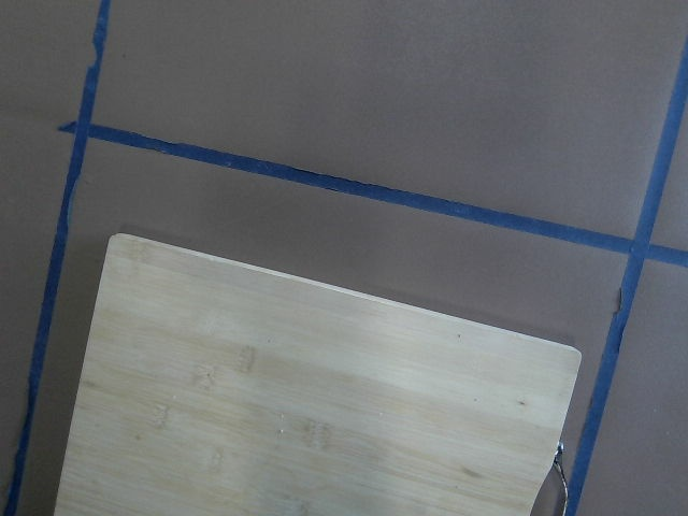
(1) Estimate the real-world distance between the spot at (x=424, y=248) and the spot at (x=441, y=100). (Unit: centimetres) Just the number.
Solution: 10.4
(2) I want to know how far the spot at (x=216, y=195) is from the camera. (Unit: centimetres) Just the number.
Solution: 36.2
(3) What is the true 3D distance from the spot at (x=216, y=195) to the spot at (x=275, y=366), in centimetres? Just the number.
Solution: 13.1
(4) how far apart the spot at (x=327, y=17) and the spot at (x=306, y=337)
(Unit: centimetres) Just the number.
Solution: 22.6
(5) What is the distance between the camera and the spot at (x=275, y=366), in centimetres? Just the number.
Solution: 35.0
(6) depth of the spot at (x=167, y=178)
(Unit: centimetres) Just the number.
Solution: 36.5
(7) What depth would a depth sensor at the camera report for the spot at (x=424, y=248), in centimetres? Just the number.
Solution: 35.2
